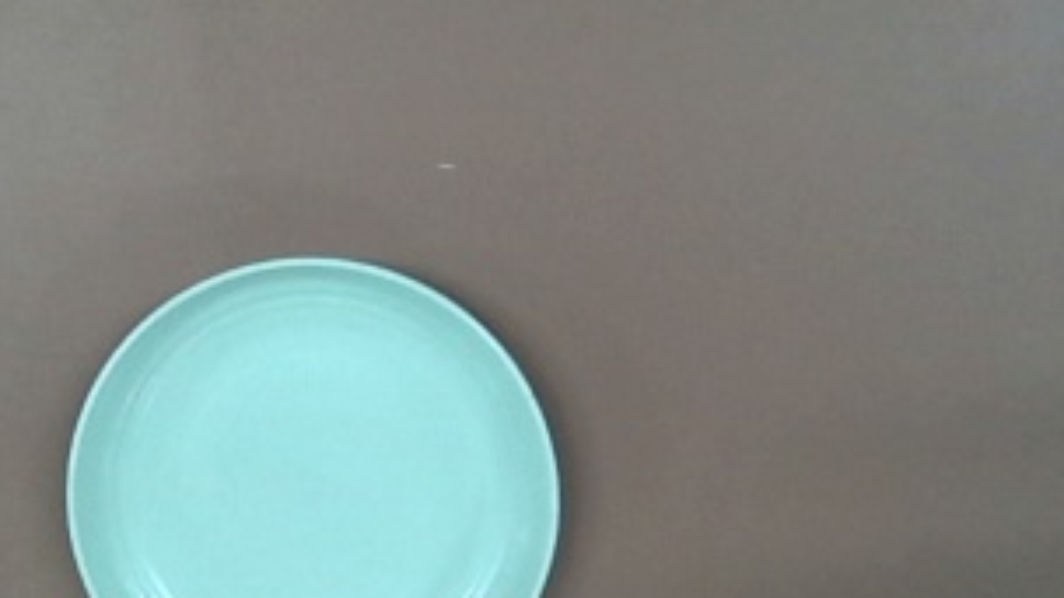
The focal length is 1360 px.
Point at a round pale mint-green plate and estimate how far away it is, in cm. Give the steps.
Location: (313, 470)
Edge pixels: (68, 498), (558, 498)
Size in the image = 558 − 68 = 490 px
Physical size ≈ 19.9 cm
Depth = focal length × physical size / size in the image = 1360 × 19.9 / 490 = 55.2 cm
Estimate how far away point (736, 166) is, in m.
0.542
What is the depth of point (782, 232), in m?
0.545
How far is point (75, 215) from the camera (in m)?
0.560
